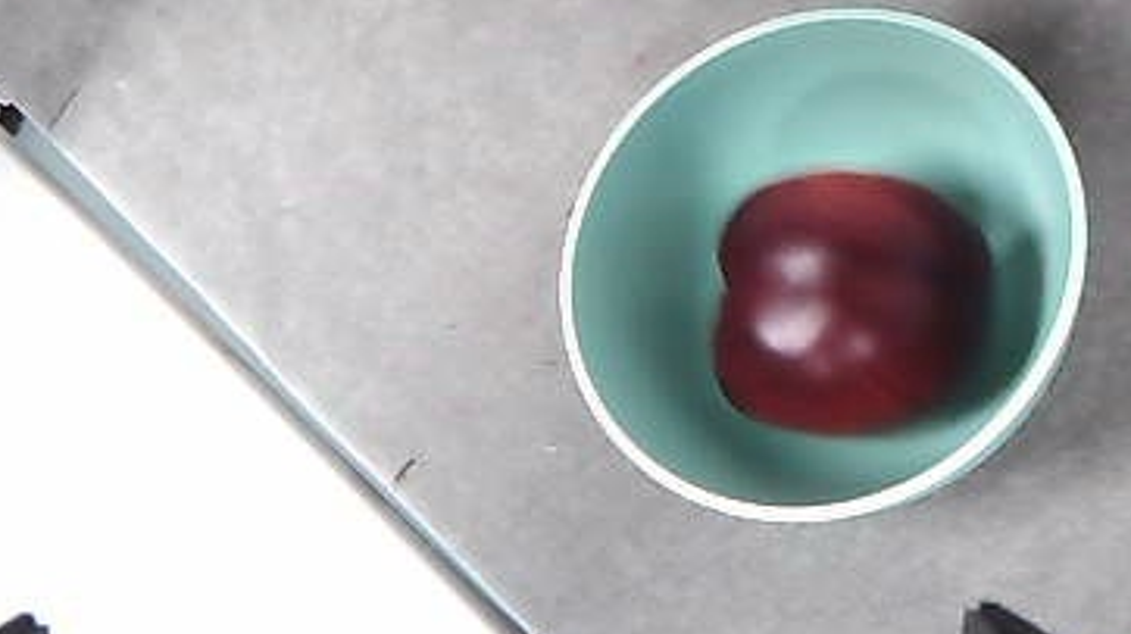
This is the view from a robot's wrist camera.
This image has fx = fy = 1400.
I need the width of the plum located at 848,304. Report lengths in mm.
Maybe 58 mm.
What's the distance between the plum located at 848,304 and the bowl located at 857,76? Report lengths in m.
Somewhere around 0.07 m.
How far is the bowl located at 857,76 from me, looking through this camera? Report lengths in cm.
Close to 34 cm.
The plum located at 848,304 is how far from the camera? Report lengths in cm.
31 cm or so.
